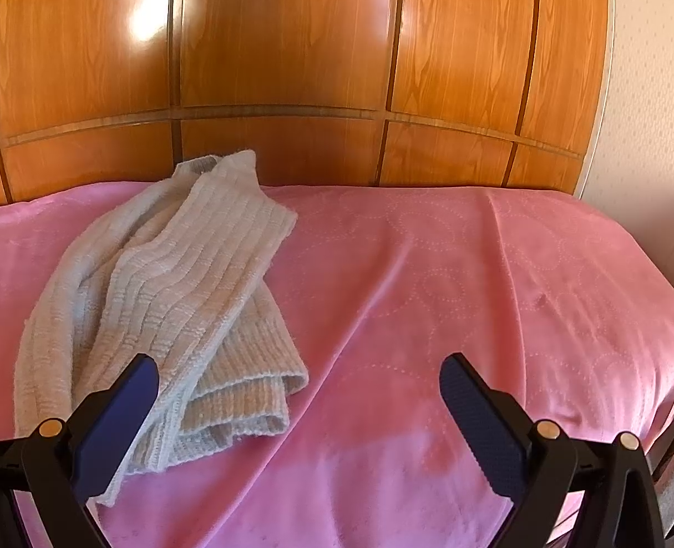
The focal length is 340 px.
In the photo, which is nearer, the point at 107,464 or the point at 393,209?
the point at 107,464

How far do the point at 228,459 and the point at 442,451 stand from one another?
142mm

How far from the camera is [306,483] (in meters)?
0.18

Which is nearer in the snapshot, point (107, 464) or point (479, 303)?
point (107, 464)

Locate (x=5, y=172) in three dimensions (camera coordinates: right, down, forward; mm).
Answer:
(-516, -160, 330)

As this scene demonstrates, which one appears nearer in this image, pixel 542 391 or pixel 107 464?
pixel 107 464

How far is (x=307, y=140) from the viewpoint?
1.480 feet

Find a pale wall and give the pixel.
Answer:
(658, 113)

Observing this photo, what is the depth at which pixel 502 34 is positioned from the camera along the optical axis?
1.271 feet

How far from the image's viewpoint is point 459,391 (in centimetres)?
10.0

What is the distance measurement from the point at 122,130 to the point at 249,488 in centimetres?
44.7

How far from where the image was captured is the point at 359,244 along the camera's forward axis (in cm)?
38.8

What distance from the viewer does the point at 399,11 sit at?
0.35 meters

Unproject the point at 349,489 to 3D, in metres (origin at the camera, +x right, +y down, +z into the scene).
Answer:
(0.012, 0.132, 0.181)

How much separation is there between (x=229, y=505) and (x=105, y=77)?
48.0 centimetres

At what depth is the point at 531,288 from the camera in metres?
0.33

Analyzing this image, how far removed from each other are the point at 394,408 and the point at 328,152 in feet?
1.19

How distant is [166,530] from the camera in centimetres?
13.8
